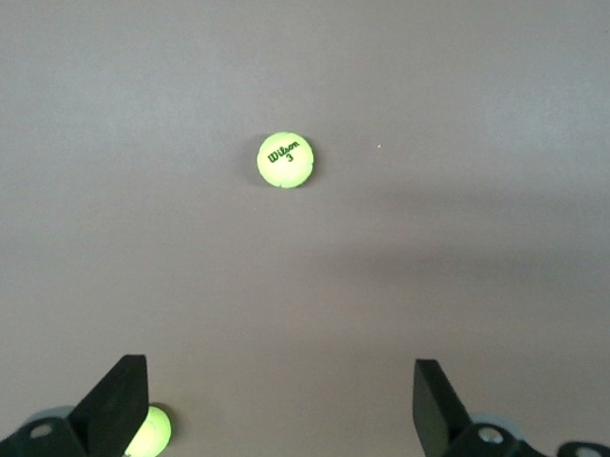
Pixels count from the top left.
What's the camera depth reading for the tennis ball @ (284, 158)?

About 20.9 inches

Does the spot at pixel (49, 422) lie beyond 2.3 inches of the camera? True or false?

True

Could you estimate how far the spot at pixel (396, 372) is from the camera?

About 25.3 inches

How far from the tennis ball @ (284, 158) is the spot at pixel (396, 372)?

About 13.6 inches

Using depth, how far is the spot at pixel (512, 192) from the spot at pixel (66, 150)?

About 23.3 inches

